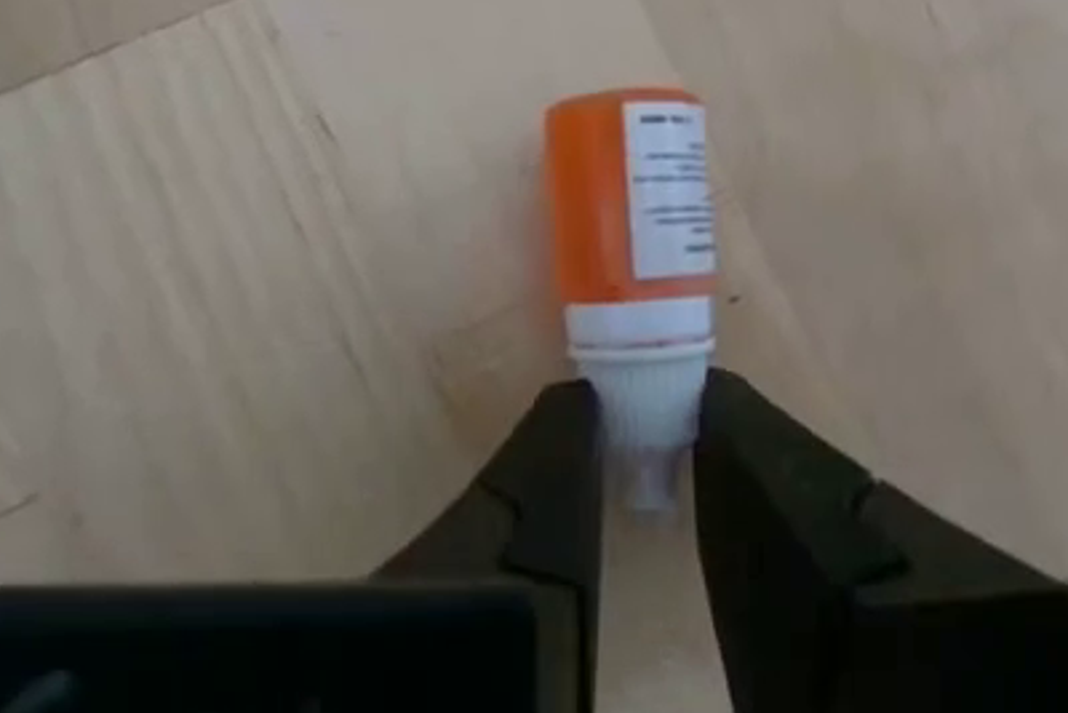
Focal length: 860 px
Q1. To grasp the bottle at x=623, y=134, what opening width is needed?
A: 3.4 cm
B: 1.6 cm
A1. B

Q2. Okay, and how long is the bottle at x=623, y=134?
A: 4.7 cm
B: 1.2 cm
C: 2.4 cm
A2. A

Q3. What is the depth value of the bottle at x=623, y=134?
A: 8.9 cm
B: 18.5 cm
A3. A

